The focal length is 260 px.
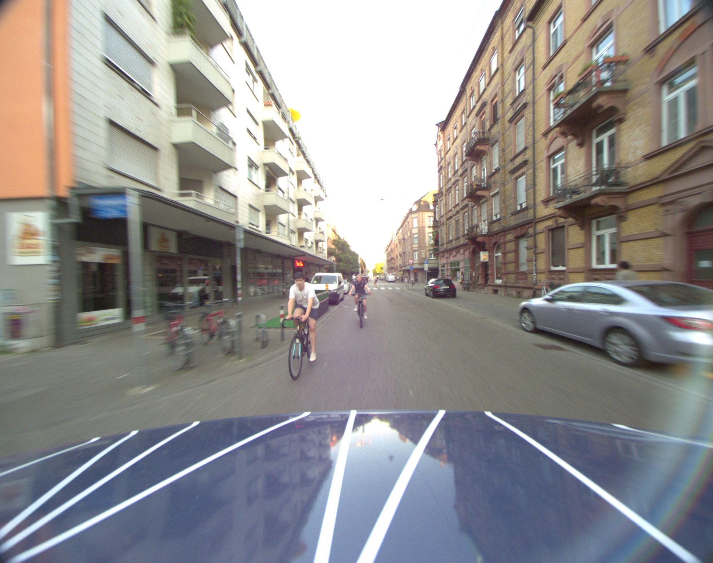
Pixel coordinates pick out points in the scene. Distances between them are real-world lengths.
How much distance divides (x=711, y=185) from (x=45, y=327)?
17.0m

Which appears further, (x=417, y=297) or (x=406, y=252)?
(x=406, y=252)

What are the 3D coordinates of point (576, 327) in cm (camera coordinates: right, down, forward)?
(457, 97, 551)

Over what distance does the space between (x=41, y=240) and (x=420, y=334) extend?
9.61 metres

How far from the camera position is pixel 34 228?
5.90 metres

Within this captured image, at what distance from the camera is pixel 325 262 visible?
33876 millimetres

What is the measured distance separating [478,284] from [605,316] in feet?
61.8

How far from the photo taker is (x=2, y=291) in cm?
601

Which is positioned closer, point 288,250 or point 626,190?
point 626,190

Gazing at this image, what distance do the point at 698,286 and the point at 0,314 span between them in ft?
59.6

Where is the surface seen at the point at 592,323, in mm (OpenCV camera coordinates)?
(4572, 816, 5131)

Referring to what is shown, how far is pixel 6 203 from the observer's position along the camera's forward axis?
5865 mm

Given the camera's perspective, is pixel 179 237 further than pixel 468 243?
No

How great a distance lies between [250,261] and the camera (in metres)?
15.9

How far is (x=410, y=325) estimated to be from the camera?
9279mm

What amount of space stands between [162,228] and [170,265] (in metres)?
5.36

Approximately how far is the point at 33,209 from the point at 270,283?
13.1m

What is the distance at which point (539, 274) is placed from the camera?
14181 mm

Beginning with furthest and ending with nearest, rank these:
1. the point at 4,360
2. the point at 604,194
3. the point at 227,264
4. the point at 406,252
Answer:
the point at 406,252 → the point at 227,264 → the point at 604,194 → the point at 4,360

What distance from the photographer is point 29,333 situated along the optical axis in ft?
19.0

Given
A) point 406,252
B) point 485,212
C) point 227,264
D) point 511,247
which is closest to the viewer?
point 227,264

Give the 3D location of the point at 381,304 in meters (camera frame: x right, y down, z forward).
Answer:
(1.56, 1.45, 16.33)

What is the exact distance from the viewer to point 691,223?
764 centimetres
